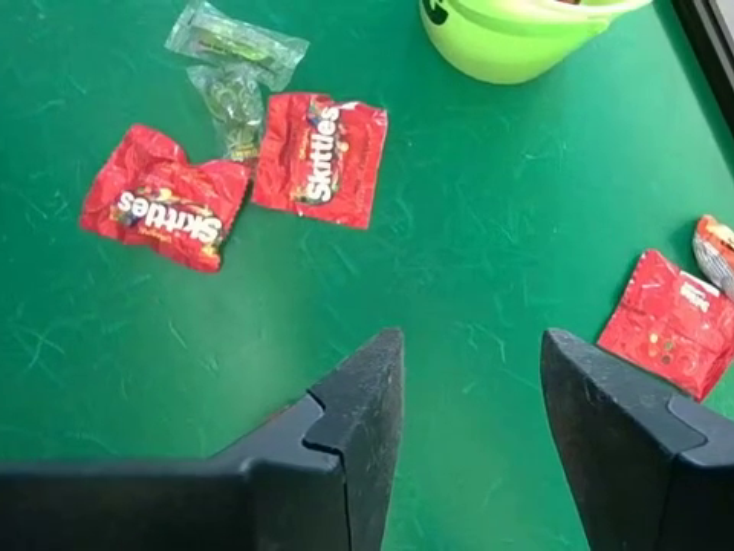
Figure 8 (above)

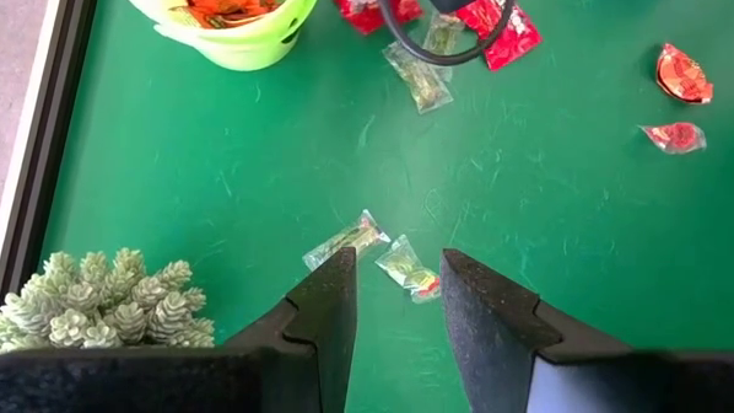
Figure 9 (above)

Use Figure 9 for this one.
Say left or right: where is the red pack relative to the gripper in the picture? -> Right
